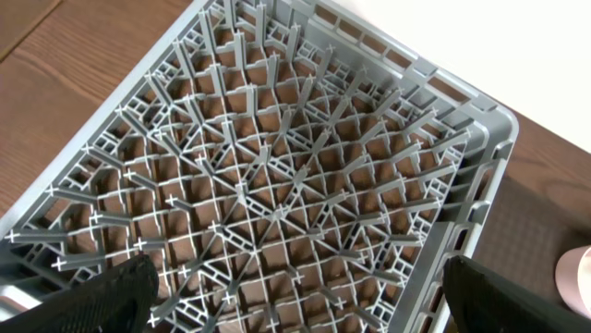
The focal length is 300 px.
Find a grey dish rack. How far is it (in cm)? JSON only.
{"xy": [283, 161], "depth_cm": 43.6}
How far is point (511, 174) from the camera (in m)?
0.493
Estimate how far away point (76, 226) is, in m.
0.390
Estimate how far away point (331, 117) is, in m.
0.452
